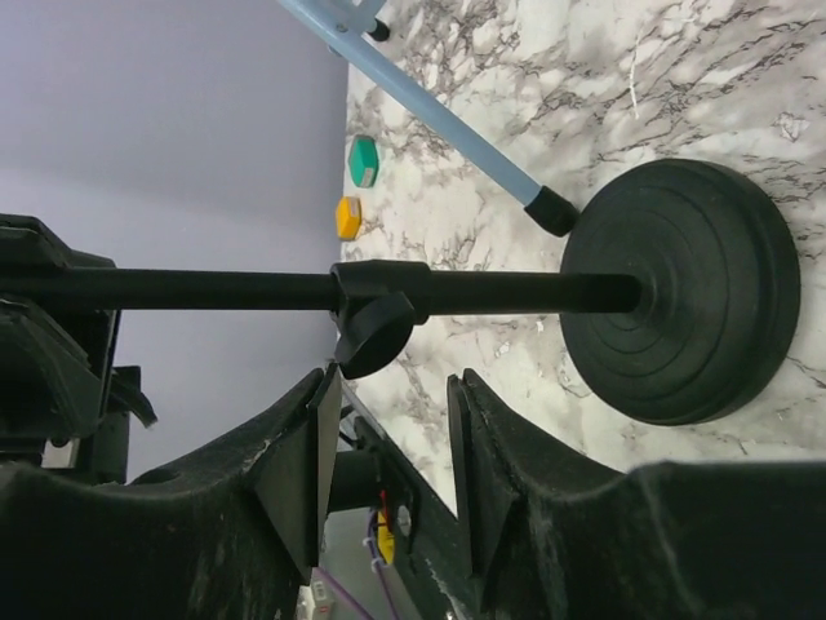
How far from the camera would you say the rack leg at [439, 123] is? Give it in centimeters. Roughly 26.0 centimeters.
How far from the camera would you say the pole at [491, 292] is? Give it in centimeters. Roughly 18.0 centimeters.
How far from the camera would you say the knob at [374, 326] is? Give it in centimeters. Roughly 14.5 centimeters.
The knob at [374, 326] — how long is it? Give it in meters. 0.027 meters.
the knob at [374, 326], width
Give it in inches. roughly 0.7 inches
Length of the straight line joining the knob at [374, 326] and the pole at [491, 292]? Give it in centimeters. Somewhere around 5.3 centimeters.
